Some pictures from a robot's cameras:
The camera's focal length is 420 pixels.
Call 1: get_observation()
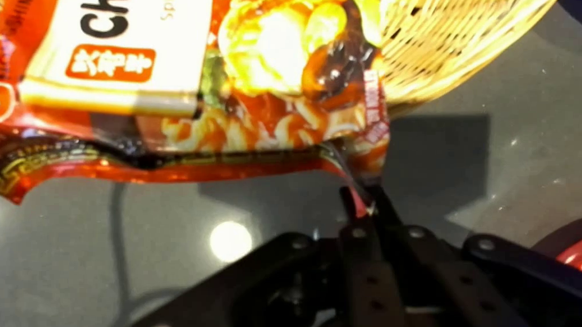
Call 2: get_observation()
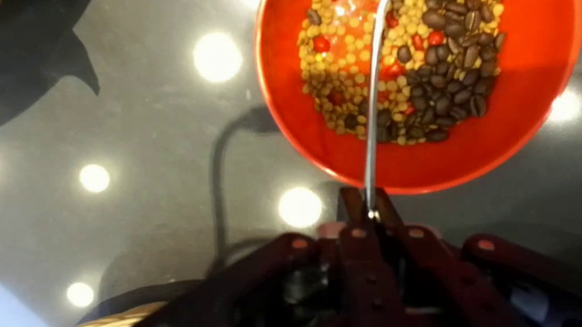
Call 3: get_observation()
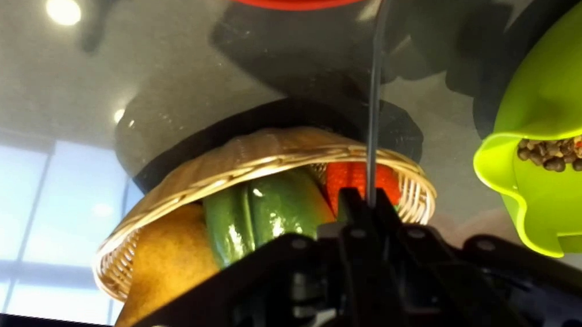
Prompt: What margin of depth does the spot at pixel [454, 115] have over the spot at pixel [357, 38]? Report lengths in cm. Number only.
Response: 5.8

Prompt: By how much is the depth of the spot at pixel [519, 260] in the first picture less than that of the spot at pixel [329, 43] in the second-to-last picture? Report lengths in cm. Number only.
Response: 11.4

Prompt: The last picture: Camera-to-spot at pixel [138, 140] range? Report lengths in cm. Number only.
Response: 26.2

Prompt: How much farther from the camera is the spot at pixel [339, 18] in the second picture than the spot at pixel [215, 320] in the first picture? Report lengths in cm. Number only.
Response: 13.4

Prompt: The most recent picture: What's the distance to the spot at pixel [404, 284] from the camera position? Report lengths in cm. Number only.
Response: 12.2

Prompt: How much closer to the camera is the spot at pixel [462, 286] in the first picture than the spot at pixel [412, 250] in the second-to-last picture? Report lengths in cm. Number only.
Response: 2.4

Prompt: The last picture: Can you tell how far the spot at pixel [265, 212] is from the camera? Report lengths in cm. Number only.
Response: 22.1

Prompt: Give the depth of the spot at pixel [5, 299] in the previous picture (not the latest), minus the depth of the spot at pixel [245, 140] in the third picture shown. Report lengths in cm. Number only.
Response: 5.0

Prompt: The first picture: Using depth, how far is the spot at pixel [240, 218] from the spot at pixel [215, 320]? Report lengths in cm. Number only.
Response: 15.9

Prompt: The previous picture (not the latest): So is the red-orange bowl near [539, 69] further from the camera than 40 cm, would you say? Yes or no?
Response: No.

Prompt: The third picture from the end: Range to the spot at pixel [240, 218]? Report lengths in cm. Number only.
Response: 24.8

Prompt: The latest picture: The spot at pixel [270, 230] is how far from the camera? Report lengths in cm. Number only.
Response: 22.2

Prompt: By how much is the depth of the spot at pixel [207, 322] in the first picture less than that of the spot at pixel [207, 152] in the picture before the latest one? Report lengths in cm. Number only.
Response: 16.8

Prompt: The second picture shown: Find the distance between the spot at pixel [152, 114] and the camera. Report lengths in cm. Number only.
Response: 25.2

